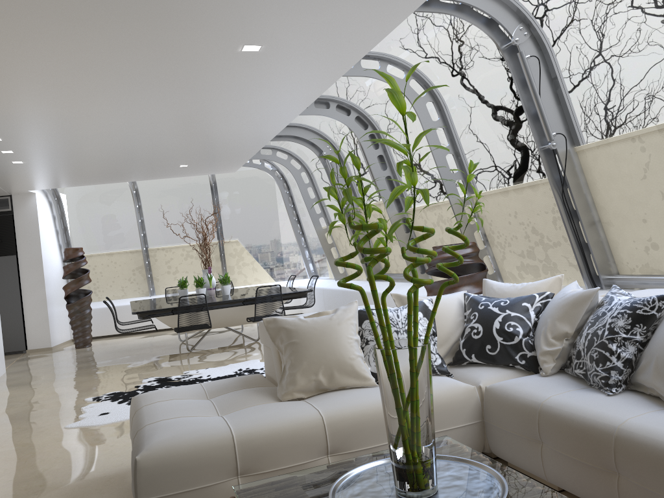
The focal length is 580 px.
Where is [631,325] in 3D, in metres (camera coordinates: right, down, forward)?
(1.43, 0.36, 2.74)

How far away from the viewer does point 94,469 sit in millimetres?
3847

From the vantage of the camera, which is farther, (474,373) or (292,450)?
(474,373)

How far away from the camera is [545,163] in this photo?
4.71m

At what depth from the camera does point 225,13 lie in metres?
3.75

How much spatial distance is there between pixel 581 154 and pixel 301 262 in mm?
8330

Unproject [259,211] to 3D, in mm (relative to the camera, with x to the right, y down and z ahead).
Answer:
(-1514, -781, 12044)

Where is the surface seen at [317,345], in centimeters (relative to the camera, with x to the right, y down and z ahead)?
(-8, 56, 334)

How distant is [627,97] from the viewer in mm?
4158

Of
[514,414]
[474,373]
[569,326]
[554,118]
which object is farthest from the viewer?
[554,118]

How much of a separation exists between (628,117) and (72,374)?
7122 mm

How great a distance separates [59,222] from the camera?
11.4 metres

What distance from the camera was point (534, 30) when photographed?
458 centimetres

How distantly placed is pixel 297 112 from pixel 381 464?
4.96 meters

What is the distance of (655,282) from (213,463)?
353 cm

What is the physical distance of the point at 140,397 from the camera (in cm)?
372

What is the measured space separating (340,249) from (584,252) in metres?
5.99

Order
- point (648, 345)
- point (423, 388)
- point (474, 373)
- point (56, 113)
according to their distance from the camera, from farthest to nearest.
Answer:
point (56, 113) → point (474, 373) → point (648, 345) → point (423, 388)

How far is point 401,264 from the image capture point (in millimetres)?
8444

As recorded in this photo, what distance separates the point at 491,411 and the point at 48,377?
6.50 m

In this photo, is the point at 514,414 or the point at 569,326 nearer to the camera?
the point at 514,414

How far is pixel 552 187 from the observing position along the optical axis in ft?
15.5

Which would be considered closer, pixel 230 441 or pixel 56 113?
pixel 230 441
